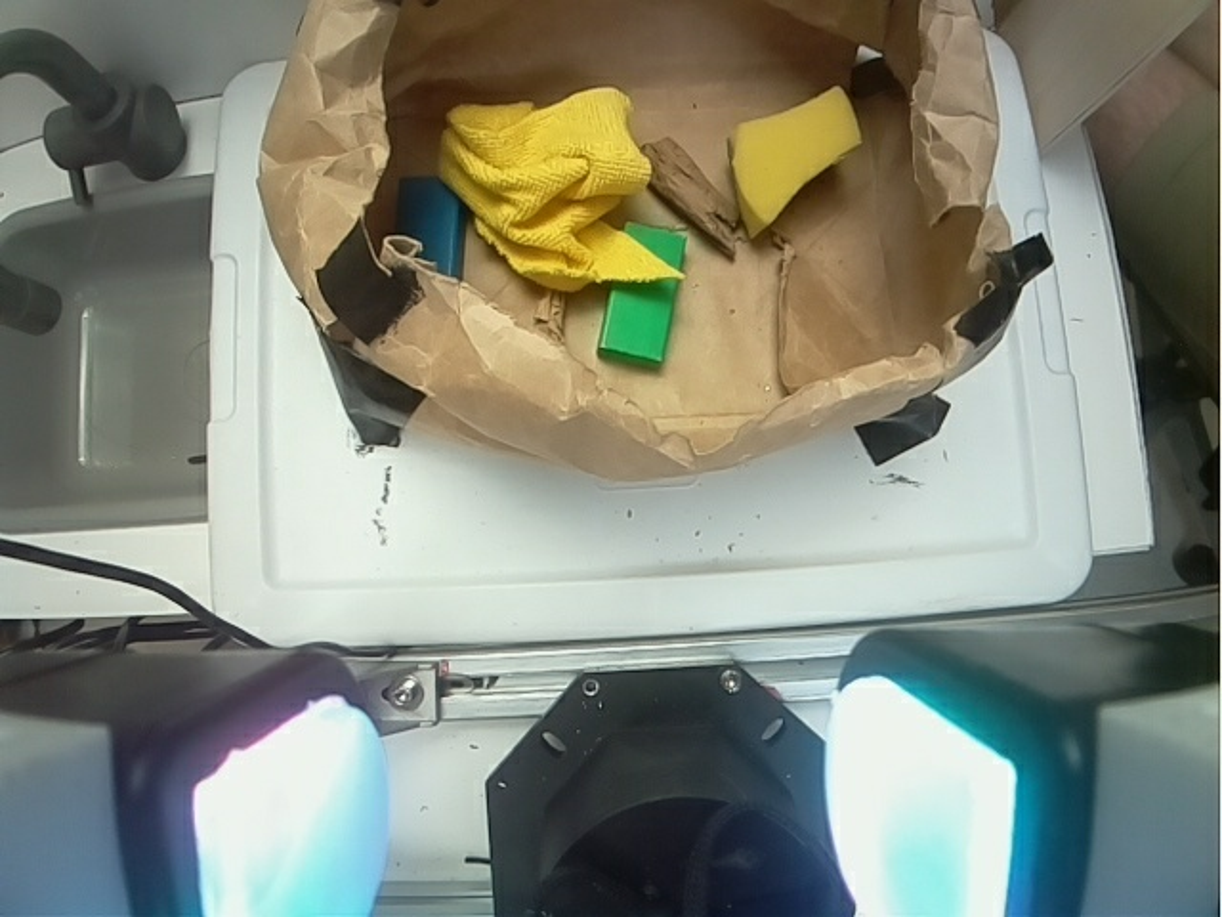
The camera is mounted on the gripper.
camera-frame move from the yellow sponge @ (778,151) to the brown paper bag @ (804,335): 0.7 inches to the right, 2.9 inches down and 0.8 inches forward
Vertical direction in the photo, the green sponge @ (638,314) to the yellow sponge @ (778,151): up.
